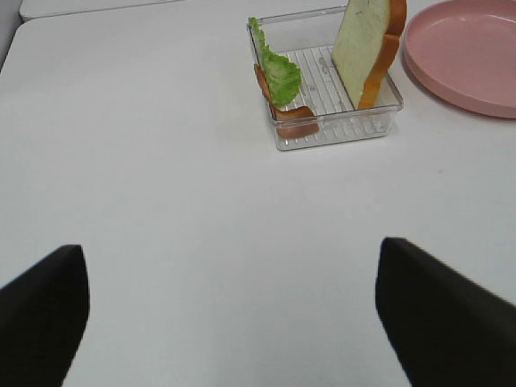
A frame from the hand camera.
hmm, the lettuce leaf at (282, 75)... left of my hand or right?
My answer: right.
hmm, the bread slice at (366, 45)... left of my hand or right?
My answer: right.
hmm, the orange crust at (397, 12)... left of my hand or right?
My answer: right.
